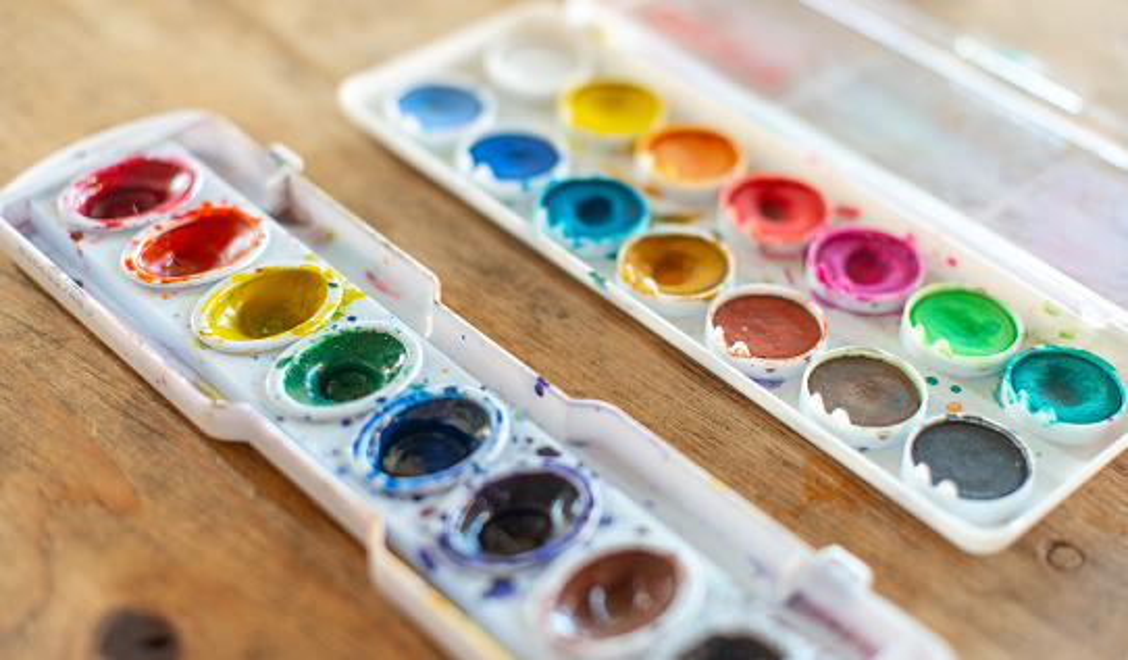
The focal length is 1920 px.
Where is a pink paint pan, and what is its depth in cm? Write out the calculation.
Location: (862, 269)
Endpoints: (808, 263), (923, 280)
Size in pixels = sqrt((923 - 808)^2 + (280 - 263)^2) = 116 px
Actual size: about 2.4 cm
Distance = focal length * actual size / size in pixels = 1920 * 2.4 / 116 = 39.7 cm
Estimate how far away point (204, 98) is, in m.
0.450
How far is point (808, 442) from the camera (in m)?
0.365
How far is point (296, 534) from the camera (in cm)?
34.4
